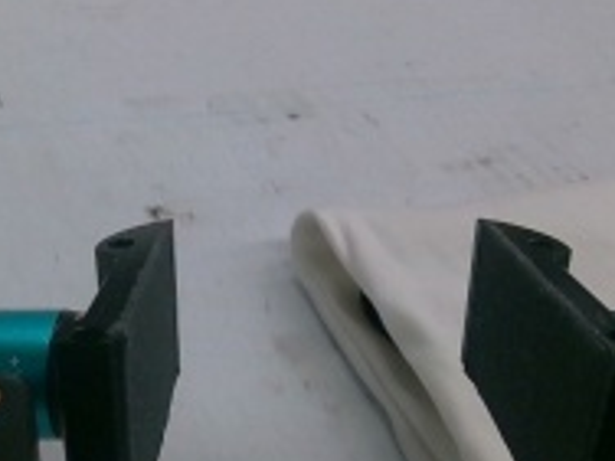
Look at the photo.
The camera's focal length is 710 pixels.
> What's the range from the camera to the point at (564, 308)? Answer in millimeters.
86 mm
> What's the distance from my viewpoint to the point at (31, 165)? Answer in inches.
7.2 in
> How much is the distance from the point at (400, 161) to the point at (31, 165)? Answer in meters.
0.124 m
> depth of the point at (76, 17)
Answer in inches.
9.6 in
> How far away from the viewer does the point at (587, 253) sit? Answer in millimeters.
248 mm
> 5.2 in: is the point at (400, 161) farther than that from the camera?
yes
